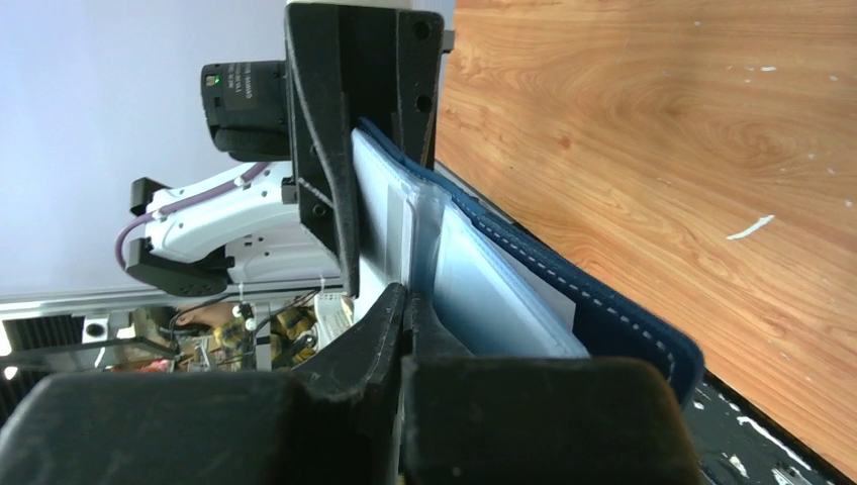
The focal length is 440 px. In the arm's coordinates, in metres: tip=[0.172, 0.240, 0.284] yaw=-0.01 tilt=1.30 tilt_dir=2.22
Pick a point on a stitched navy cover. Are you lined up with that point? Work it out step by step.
Stitched navy cover: at (616, 328)
Where the gripper would land if it went straight down: (834, 265)
Error right in the image ≈ 0.071 m (measured in the arm's xy plane; from this camera angle, the point appears left of the landing spot)
Error up in the image ≈ 0.000 m
Image right, in the arm's axes = (cos(yaw), sin(yaw)) = (cos(-0.01), sin(-0.01)) = (1.000, -0.010)
Image up, in the arm's axes = (-sin(yaw), cos(yaw)) = (0.010, 1.000)
Move = error right · image right + error up · image up = 0.071 · (1.000, -0.010) + 0.000 · (0.010, 1.000) = (0.071, -0.001) m
Goal = tip + move = (0.172, 0.240) + (0.071, -0.001) = (0.243, 0.239) m
Distance to move = √(0.071² + (-0.001)²) = 0.071 m
Lined up (within 0.02 m)? 0.071 ≥ 0.02, so no
